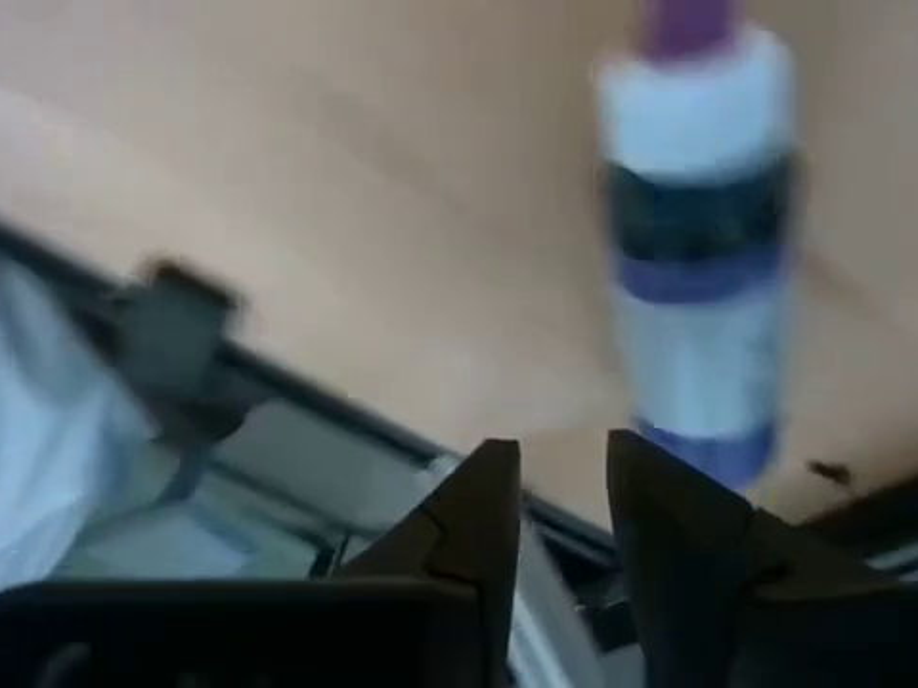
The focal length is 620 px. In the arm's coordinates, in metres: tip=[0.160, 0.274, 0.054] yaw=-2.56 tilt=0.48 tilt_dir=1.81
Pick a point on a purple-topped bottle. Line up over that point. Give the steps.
Purple-topped bottle: at (700, 228)
Where the gripper would land: (588, 268)
Gap right in the image ≈ 0.017 m
Gap up in the image ≈ 0.033 m
Image right, in the arm's axes = (cos(yaw), sin(yaw)) = (cos(-2.56), sin(-2.56)) = (-0.836, -0.549)
Image up, in the arm's axes = (-sin(yaw), cos(yaw)) = (0.549, -0.836)
Move = gap right × image right + gap up × image up = 0.017 × (-0.836, -0.549) + 0.033 × (0.549, -0.836) = (0.004, -0.037) m
Target = tip + move = (0.160, 0.274) + (0.004, -0.037) = (0.164, 0.237) m
Distance to move = √(0.004² + (-0.037)²) = 0.037 m
Lined up already (within 0.02 m)? 0.037 ≥ 0.02, so no
